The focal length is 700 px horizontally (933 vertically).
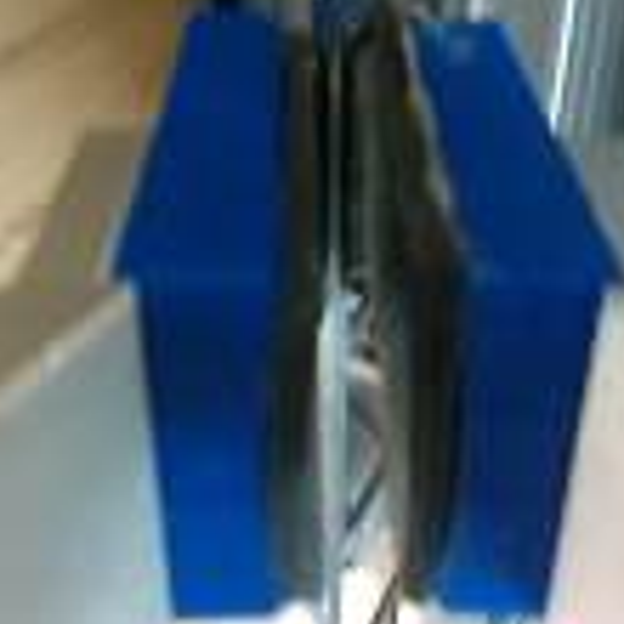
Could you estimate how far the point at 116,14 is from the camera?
17.4 centimetres

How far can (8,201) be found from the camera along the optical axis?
6.22 inches

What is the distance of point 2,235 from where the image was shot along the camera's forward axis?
0.159m

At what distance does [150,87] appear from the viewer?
18.9 cm

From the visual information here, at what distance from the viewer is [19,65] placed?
0.503 ft

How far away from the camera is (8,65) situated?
15.1 centimetres

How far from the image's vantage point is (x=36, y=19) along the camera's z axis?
0.507ft

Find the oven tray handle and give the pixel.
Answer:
(337, 275)
